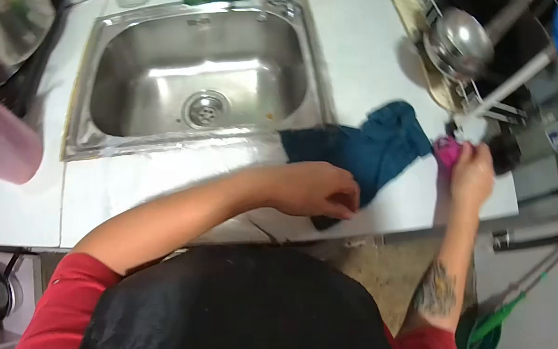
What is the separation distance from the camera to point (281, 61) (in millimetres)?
609

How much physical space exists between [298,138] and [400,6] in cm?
44.8

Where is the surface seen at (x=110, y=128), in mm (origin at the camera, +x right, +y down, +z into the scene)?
(-351, -103, 527)

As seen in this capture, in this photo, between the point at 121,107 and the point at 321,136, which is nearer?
the point at 321,136

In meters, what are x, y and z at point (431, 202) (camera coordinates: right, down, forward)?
(0.255, 0.042, 0.430)

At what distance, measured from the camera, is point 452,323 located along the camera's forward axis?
303 mm

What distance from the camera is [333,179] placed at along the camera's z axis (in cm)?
31.3

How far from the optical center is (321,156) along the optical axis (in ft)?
1.41

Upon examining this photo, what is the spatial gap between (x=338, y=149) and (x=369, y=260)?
39.54 inches

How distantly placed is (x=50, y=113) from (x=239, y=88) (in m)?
0.42

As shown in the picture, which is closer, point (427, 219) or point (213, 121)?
point (427, 219)

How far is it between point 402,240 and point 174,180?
46.55 inches

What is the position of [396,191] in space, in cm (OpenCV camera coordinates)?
(18.5, 2.4, 42.7)

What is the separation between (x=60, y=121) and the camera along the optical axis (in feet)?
1.33

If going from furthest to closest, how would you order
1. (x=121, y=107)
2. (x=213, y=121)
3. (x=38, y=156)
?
(x=213, y=121), (x=121, y=107), (x=38, y=156)

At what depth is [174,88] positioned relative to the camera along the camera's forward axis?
689mm

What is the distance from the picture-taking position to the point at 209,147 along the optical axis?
41.9cm

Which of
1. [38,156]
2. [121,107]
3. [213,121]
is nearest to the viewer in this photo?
[38,156]

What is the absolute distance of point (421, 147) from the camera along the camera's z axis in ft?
1.49

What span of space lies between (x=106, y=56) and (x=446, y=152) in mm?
650

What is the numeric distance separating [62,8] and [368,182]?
765 mm

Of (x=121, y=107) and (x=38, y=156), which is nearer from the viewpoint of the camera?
(x=38, y=156)

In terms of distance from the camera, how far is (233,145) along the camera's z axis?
1.397 ft
